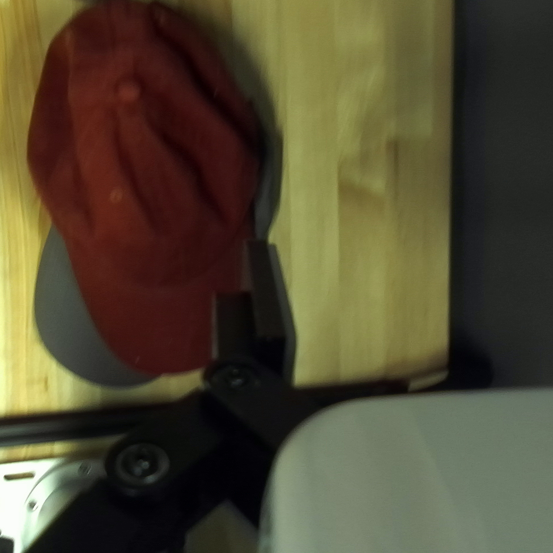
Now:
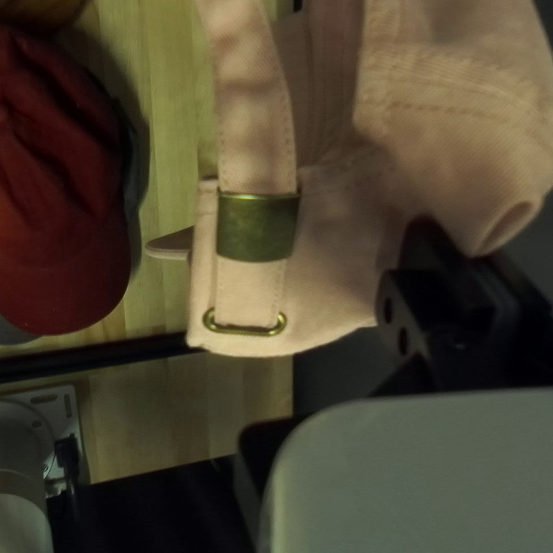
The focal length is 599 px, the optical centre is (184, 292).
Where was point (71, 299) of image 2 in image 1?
[196, 329]
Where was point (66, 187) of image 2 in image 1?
[199, 184]
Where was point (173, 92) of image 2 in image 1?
[313, 101]
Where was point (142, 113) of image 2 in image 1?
[277, 122]
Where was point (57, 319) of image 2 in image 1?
[178, 355]
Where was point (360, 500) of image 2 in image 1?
on the gripper
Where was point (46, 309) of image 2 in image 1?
[166, 340]
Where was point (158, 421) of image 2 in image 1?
hidden
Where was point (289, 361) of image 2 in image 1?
hidden
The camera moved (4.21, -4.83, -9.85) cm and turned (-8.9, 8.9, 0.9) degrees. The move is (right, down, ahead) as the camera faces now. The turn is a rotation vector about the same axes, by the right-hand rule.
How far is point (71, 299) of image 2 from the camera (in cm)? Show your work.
Same point in image 1: (196, 329)
Lens distortion: small
With the camera's turn undone = (196, 329) rotated by (8.9, -8.9, -0.9) degrees = (102, 236)
Disparity in y = 236 - 299 = -63 px
Pixels from centre = 236 - 292 = -56 px
Depth = (focal length · move down - pixels from centre · move ahead) / disparity = (599 · (-4.83) - (-56) · (-9.85)) / (-63) = (-2893.17 - 551.6) / (-63) = -3444.77 / (-63) = 54.7 cm
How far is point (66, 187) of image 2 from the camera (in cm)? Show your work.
Same point in image 1: (199, 184)
Lens distortion: small
With the camera's turn undone = (199, 184) rotated by (8.9, -8.9, -0.9) degrees = (101, 83)
Disparity in y = 83 - 187 = -104 px
Pixels from centre = 83 - 292 = -209 px
Depth = (focal length · move down - pixels from centre · move ahead) / disparity = (599 · (-4.83) - (-209) · (-9.85)) / (-104) = (-2893.17 - 2058.65) / (-104) = -4951.82 / (-104) = 47.6 cm
